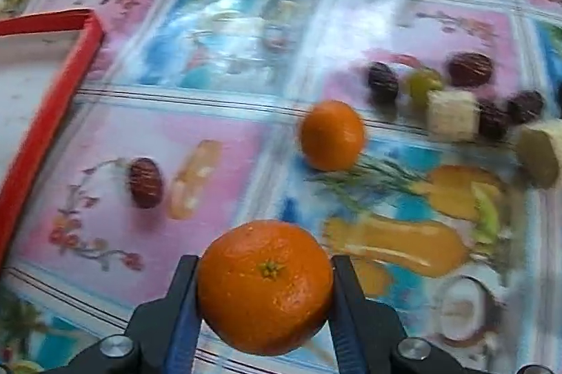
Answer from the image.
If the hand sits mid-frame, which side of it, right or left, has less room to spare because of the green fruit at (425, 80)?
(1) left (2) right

2

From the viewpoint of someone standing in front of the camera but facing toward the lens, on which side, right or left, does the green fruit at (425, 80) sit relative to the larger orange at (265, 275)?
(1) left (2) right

1

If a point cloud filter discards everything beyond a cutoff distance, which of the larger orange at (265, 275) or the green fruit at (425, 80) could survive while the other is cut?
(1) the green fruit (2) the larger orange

2

